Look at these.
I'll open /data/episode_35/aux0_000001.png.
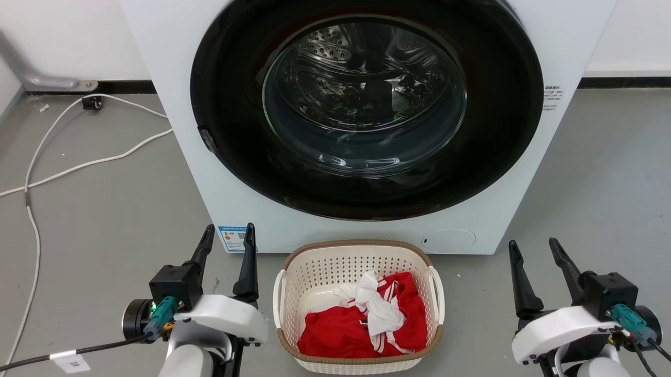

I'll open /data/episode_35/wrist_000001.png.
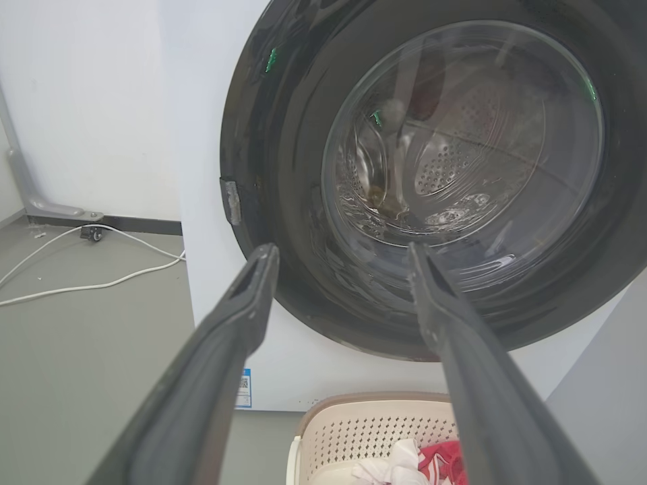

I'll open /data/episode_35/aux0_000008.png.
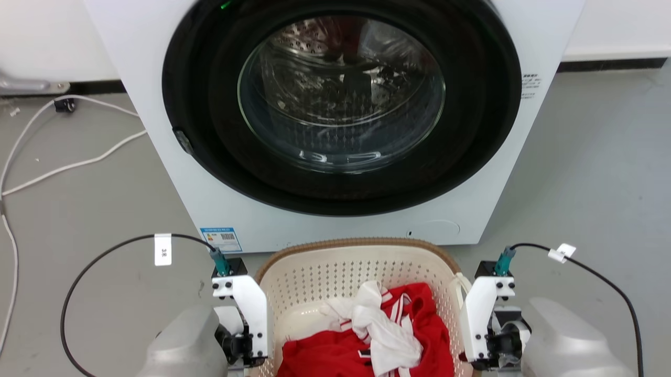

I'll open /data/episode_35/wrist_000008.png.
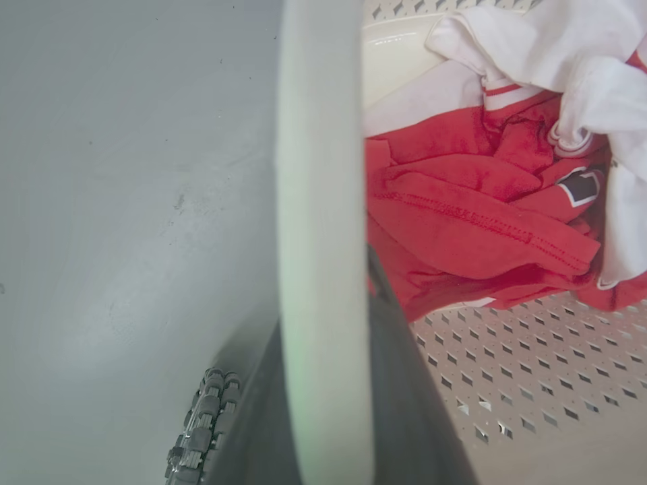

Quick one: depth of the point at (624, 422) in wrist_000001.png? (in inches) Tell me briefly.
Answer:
It's roughly 24.7 inches from the lens.
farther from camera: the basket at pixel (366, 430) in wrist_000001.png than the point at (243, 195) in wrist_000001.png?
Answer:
yes
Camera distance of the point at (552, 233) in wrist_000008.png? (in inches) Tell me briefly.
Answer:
6.9 inches.
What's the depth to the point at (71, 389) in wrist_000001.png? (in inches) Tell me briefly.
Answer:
Roughly 25.9 inches from the viewpoint.
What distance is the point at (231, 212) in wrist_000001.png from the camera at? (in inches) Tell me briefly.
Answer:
Maybe 13.4 inches.
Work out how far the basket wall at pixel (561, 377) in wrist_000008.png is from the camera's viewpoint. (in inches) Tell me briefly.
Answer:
Maybe 7.1 inches.
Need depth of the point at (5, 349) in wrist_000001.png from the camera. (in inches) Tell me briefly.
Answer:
Maybe 28.5 inches.
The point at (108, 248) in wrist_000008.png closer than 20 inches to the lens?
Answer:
yes
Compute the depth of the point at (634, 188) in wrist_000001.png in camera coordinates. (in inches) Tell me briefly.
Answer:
Roughly 12.6 inches from the viewpoint.
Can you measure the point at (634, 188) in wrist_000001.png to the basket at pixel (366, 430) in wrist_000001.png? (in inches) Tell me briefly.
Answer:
About 19.8 inches.
